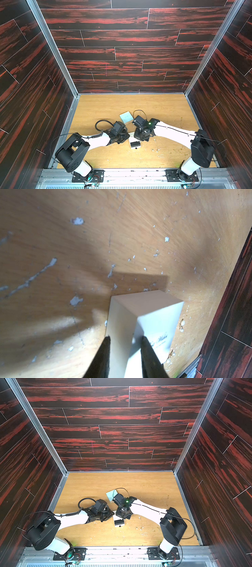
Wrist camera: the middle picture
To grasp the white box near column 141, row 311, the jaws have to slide right.
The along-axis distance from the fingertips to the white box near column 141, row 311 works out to 6 millimetres.
